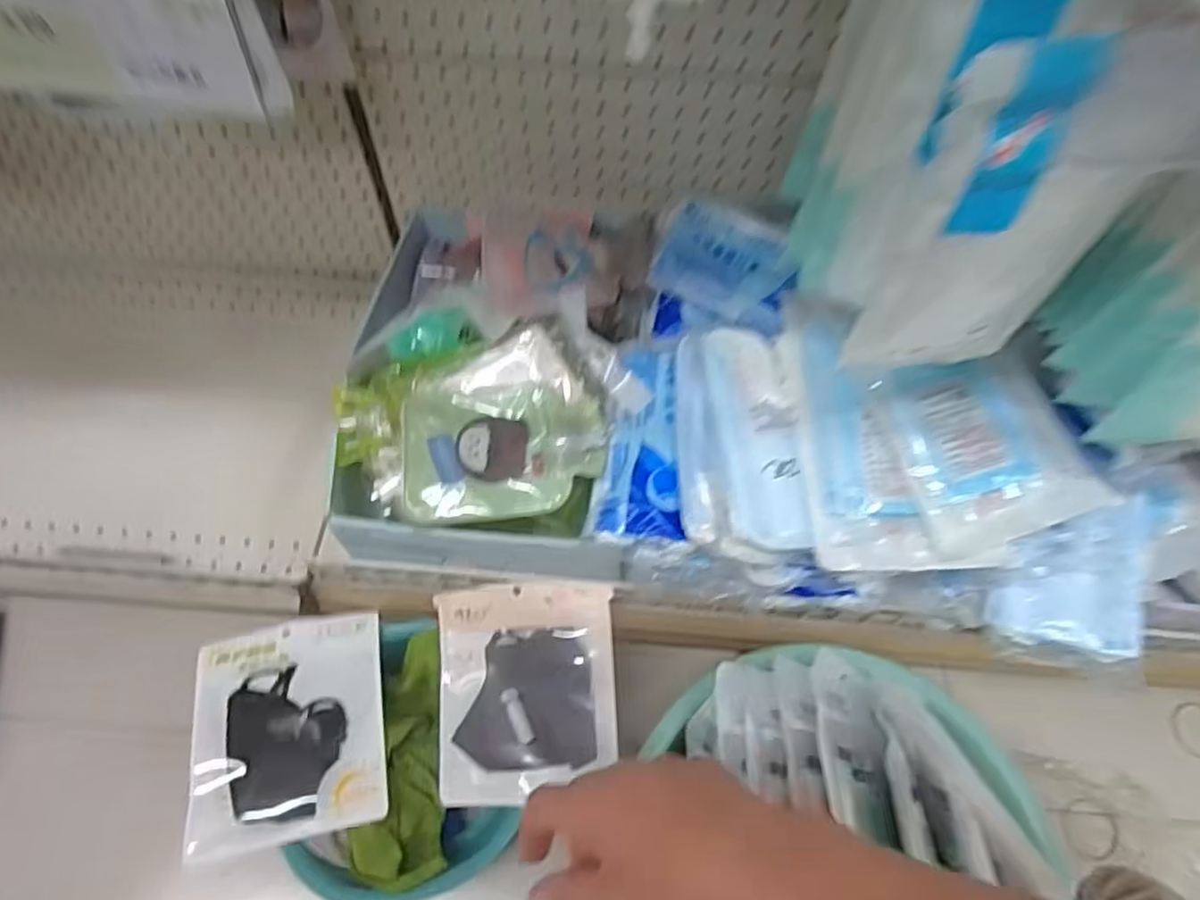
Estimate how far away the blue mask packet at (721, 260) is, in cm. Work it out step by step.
Endpoints: (658, 224), (791, 277)
Physical size ~ 13.6 cm
Size in pixels = sqrt((791 - 658)**2 + (277 - 224)**2) = 143 px
Focal length ~ 690 px
Depth = focal length * physical size / size in pixels = 690 * 13.6 / 143 = 65.6 cm
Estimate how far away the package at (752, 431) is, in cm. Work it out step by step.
Endpoints: (720, 327), (755, 562)
Physical size ~ 19.3 cm
Size in pixels = sqrt((755 - 720)**2 + (562 - 327)**2) = 238 px
Depth = focal length * physical size / size in pixels = 690 * 19.3 / 238 = 56.0 cm
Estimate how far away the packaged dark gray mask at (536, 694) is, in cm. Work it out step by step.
Endpoints: (521, 582), (520, 805)
Physical size ~ 20.3 cm
Size in pixels = sqrt((521 - 520)**2 + (805 - 582)**2) = 223 px
Depth = focal length * physical size / size in pixels = 690 * 20.3 / 223 = 62.8 cm
